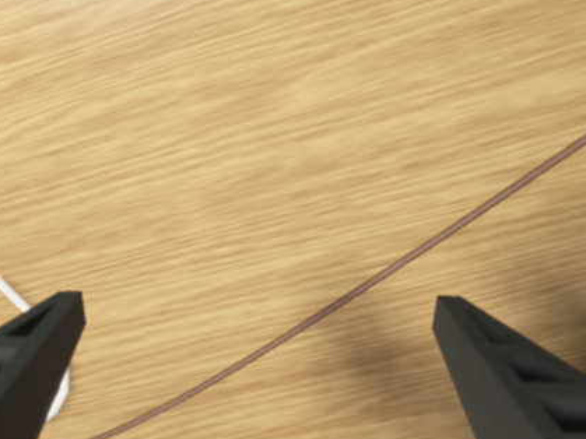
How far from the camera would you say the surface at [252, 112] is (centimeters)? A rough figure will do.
Around 23 cm.
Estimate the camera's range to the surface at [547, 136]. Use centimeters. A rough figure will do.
Around 24 cm.
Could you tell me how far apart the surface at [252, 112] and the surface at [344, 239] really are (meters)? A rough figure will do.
Around 0.07 m.
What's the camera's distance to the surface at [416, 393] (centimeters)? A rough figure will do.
Around 29 cm.
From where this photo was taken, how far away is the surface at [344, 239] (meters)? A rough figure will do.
Around 0.26 m.
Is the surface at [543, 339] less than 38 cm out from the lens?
Yes.
